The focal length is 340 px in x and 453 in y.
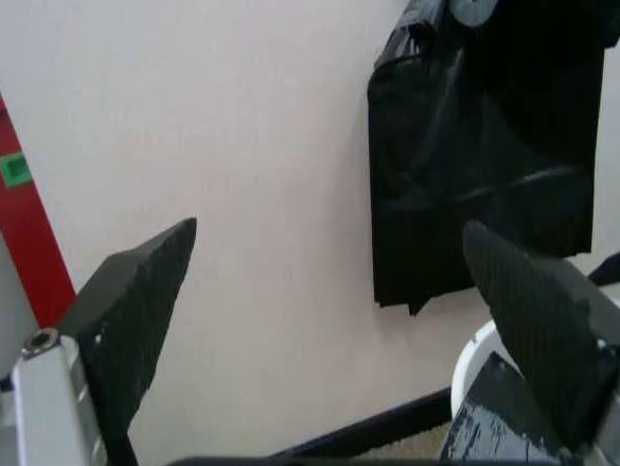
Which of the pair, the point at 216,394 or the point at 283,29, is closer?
the point at 283,29

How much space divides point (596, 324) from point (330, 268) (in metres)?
0.47

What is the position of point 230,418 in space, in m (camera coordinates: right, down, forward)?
(-0.132, 0.231, 0.570)

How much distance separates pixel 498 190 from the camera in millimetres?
479

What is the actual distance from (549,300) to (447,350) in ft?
1.87

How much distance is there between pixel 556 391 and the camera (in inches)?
3.34

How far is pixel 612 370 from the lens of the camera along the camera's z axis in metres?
0.07

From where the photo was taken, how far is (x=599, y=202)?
1.925 feet

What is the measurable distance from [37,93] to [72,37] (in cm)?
7.2

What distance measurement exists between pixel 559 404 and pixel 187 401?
562 millimetres

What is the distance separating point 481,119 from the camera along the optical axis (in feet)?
1.49

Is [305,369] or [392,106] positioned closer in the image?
[392,106]

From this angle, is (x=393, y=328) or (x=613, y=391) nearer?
(x=613, y=391)

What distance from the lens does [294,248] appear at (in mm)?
525

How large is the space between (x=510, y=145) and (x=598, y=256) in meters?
0.29

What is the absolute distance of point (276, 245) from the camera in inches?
20.47

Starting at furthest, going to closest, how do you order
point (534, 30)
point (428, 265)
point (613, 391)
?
point (428, 265), point (534, 30), point (613, 391)

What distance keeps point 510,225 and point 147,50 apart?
0.52 m

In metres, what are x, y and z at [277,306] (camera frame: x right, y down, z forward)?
(-0.051, 0.086, 0.541)

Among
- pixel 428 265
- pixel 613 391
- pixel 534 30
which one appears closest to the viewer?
pixel 613 391

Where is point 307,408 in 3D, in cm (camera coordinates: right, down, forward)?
(-0.3, 22.3, 58.9)

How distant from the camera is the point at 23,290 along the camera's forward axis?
1.988 ft

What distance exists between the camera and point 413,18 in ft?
1.28
